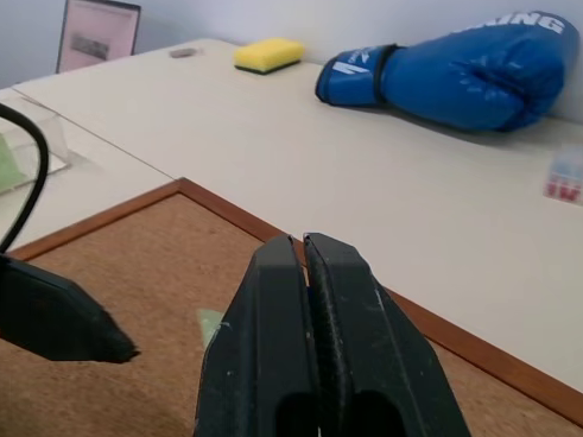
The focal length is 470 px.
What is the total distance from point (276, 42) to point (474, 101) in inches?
14.73

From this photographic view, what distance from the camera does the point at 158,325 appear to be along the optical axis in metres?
0.26

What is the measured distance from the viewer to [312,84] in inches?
25.56

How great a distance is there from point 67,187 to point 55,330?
287 mm

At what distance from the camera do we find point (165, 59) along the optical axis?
2.508 feet

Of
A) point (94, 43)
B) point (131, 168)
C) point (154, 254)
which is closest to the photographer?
point (154, 254)

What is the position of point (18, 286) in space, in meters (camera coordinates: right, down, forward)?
(-0.102, 0.026, 0.166)

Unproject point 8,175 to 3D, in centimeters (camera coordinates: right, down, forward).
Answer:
(-26.0, -4.0, 40.7)

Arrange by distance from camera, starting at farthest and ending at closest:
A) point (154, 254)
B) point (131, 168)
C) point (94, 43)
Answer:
point (94, 43) → point (131, 168) → point (154, 254)

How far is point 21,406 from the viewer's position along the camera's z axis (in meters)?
0.22

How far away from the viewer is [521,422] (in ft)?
0.72

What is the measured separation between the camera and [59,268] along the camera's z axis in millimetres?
303

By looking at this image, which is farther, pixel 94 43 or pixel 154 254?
pixel 94 43

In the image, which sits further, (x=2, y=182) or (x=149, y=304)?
(x=2, y=182)

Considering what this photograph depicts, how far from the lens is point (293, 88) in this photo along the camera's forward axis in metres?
0.64

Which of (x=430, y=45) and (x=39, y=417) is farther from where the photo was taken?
(x=430, y=45)

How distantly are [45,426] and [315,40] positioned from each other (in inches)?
26.24

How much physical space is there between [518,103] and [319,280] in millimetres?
446

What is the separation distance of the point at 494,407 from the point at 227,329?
0.20 metres

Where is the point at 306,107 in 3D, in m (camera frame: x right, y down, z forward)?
(0.018, -0.137, 0.577)

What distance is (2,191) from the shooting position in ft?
1.32

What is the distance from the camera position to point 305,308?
0.07 metres

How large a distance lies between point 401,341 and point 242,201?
0.33m
